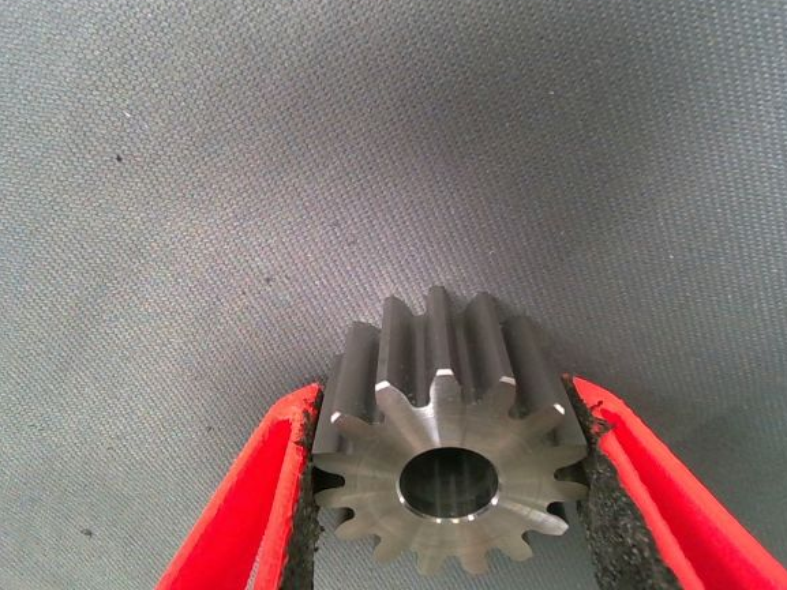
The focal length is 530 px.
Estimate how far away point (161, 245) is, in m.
0.090
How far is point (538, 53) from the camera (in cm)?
7.5
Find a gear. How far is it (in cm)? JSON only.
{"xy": [449, 429], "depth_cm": 7.3}
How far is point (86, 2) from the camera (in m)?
0.074
